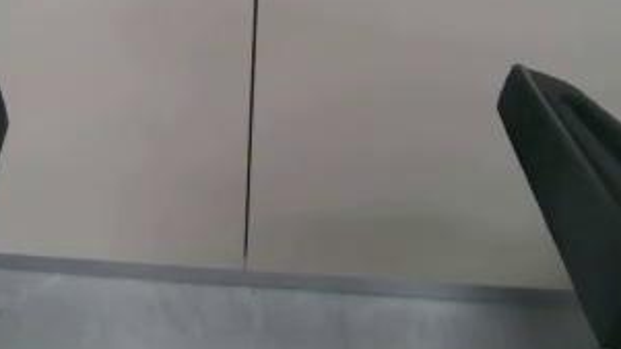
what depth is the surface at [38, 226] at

Approx. 69.1cm

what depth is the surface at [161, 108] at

Approx. 57.3cm

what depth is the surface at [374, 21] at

Approx. 51.8cm

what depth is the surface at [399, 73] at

Approx. 55.8cm

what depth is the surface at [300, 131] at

Approx. 60.6cm

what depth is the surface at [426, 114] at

Approx. 59.6cm

